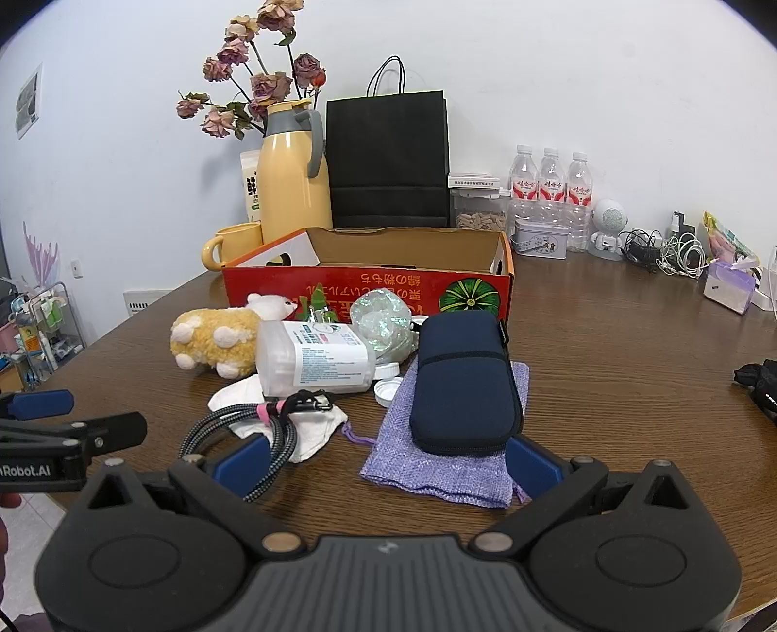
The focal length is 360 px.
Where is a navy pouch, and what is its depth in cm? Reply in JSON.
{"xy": [462, 384], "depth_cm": 23.9}
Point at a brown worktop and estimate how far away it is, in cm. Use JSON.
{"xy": [632, 350], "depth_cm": 32.9}
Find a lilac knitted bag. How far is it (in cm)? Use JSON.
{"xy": [437, 467], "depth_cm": 20.9}
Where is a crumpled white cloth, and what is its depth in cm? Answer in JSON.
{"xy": [311, 433], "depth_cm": 23.8}
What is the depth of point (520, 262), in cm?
61.6
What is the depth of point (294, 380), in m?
0.246
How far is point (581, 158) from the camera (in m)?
0.617
